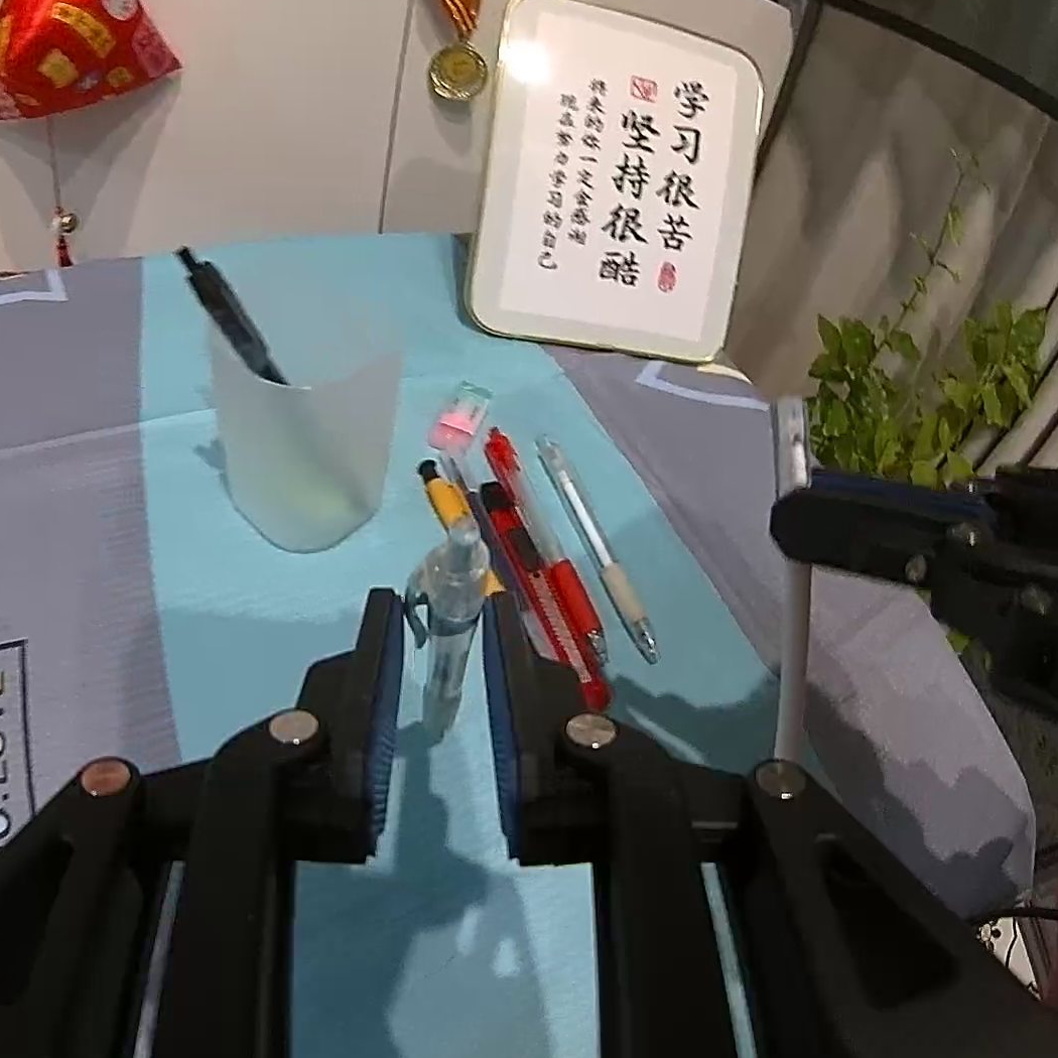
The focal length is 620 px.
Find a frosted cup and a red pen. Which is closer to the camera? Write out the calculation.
Frosted cup: at (304, 448), depth ≈ 21.8 cm
Red pen: at (578, 608), depth ≈ 25.4 cm
Compare the depths: 21.8 < 25.4
Closer to the camera: frosted cup
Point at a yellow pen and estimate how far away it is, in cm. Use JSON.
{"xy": [444, 494], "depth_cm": 28.8}
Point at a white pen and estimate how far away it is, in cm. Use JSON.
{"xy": [561, 476], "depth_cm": 31.4}
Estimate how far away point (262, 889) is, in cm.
5.0
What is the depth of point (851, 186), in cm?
66.9
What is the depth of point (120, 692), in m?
0.198
